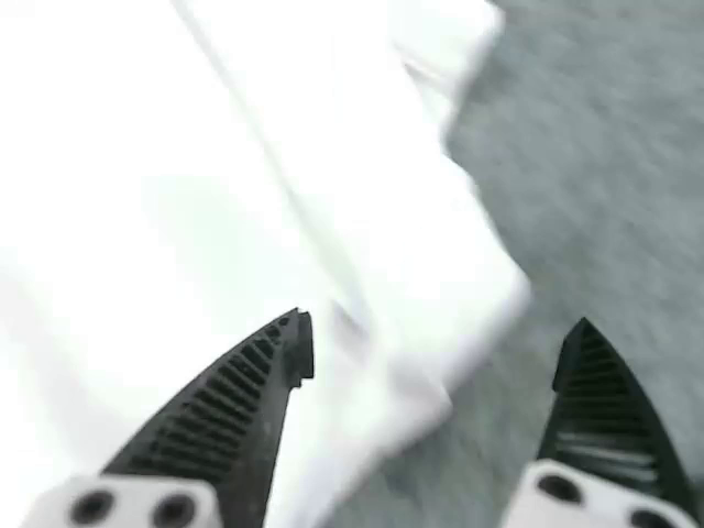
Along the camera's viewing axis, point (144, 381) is 6 inches out.
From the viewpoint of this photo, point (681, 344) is 7 inches away.
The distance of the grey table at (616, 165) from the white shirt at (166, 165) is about 5 inches.
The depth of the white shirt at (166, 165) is 5 inches.
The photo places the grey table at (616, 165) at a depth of 6 inches.
